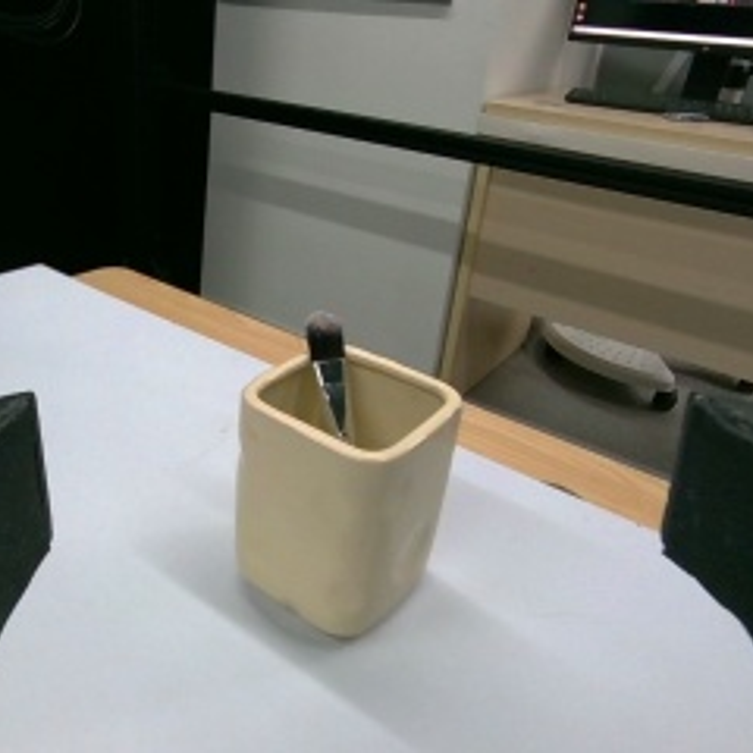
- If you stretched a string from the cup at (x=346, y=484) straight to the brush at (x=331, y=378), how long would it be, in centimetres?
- 7.5 centimetres
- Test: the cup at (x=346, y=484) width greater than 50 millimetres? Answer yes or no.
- Yes
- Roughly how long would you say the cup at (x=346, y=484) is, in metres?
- 0.130 metres
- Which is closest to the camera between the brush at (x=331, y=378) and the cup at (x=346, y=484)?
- The cup
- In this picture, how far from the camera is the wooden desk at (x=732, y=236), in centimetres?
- 120.3 centimetres
